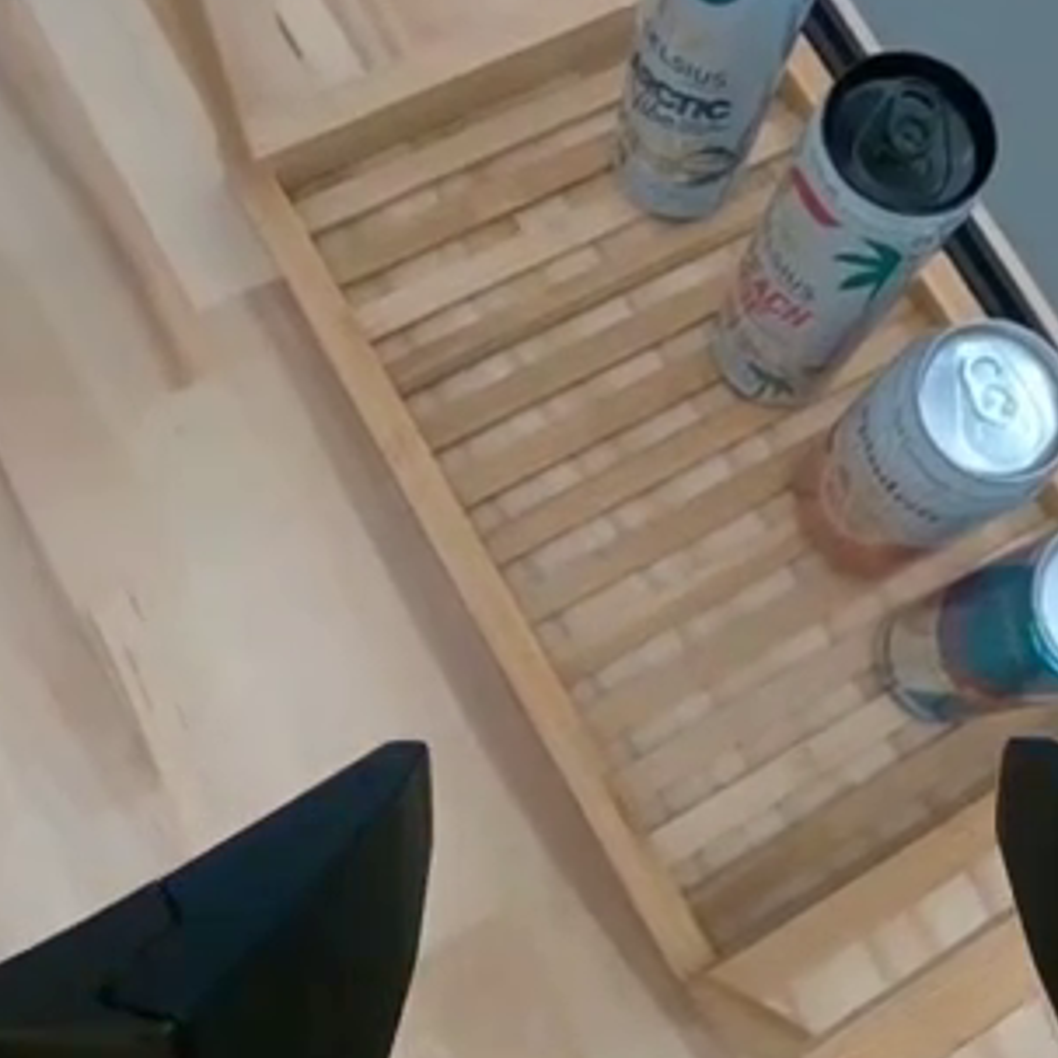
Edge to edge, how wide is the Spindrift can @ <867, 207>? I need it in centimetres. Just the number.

5.1

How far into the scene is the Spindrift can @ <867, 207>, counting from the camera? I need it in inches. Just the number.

13.2

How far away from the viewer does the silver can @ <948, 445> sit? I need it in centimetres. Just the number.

35.7

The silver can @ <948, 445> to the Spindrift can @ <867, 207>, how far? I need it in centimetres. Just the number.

7.7

